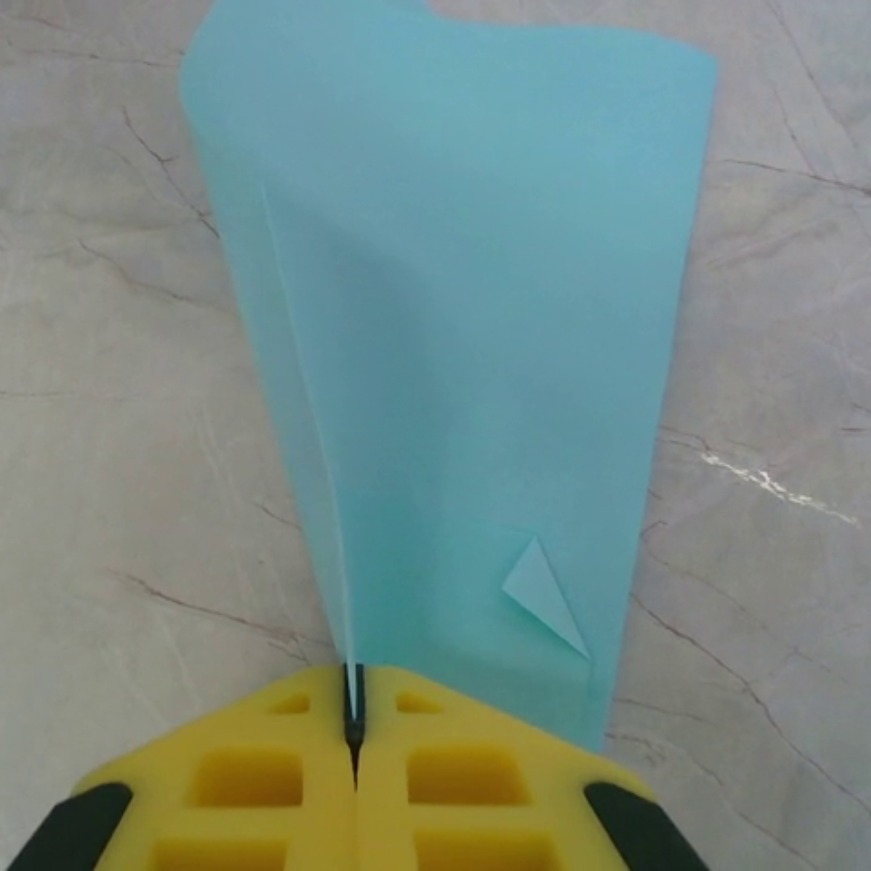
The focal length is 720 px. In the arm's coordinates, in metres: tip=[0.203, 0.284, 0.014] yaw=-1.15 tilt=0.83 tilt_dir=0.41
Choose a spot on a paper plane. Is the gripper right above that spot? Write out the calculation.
Paper plane: pixel (463, 363)
Where the gripper would land: (356, 708)
Gap right in the image ~ 0.019 m
Gap up in the image ~ 0.053 m
Image right, in the arm's axes = (cos(yaw), sin(yaw)) = (cos(-1.15), sin(-1.15)) = (0.408, -0.913)
Image up, in the arm's axes = (-sin(yaw), cos(yaw)) = (0.913, 0.408)
Move = gap right * image right + gap up * image up = 0.019 * (0.408, -0.913) + 0.053 * (0.913, 0.408) = (0.056, 0.004) m
New position = tip + move = (0.203, 0.284) + (0.056, 0.004) = (0.259, 0.288) m
Length of the move = sqrt(0.056**2 + 0.004**2) = 0.056 m
Lined up (within 0.02 m)? 0.056 >= 0.02, so no
